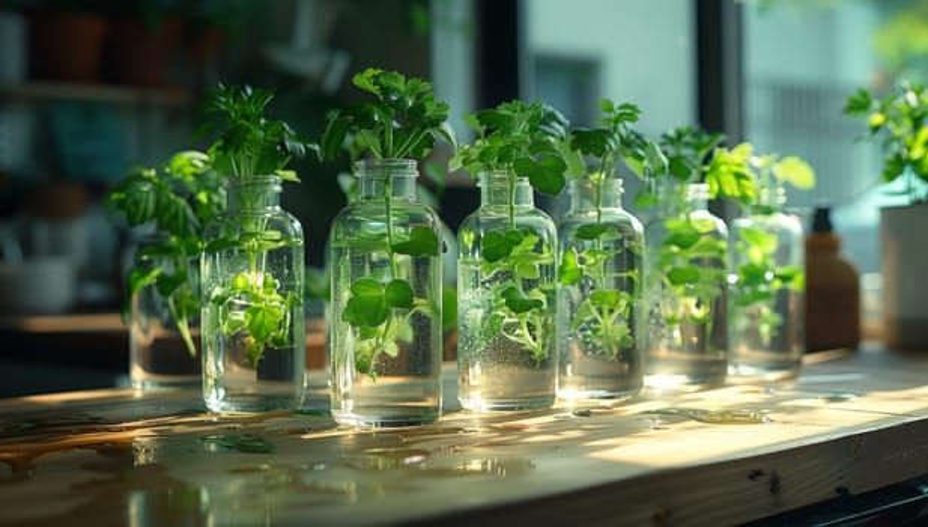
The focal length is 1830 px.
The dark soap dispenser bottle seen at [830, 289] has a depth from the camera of 1.65 meters.
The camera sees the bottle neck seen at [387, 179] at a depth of 1.10 meters.
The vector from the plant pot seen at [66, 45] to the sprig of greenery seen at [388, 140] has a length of 1.89 meters.
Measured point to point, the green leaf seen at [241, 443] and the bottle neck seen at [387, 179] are 0.18 meters apart.
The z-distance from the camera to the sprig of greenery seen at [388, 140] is 1.11 meters.
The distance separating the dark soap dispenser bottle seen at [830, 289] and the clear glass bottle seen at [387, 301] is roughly 0.70 meters.
